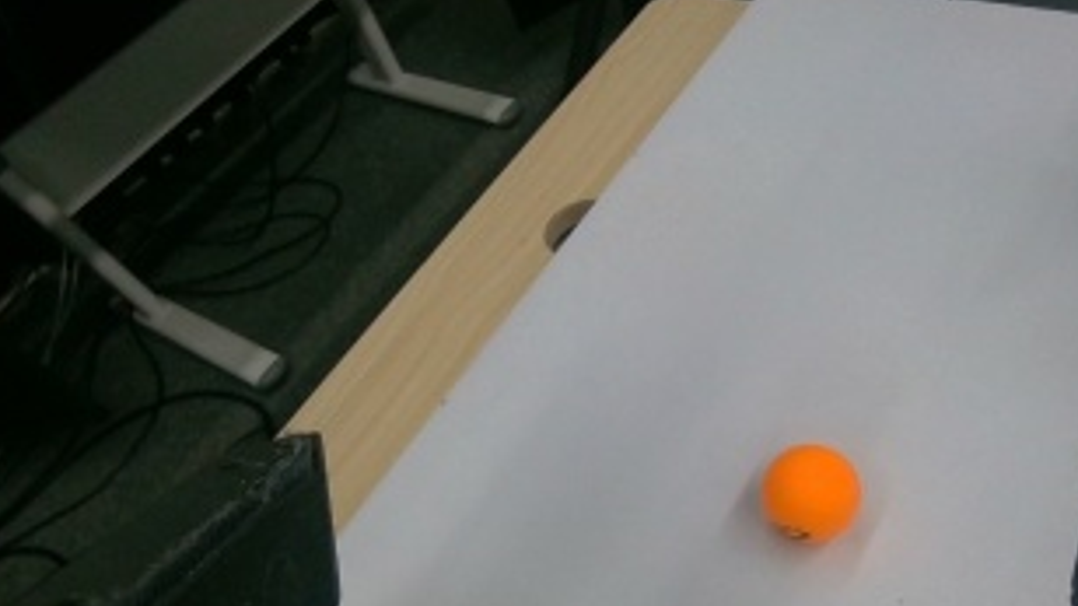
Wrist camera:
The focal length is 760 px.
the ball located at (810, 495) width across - 4.1 cm
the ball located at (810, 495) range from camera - 30.1 cm
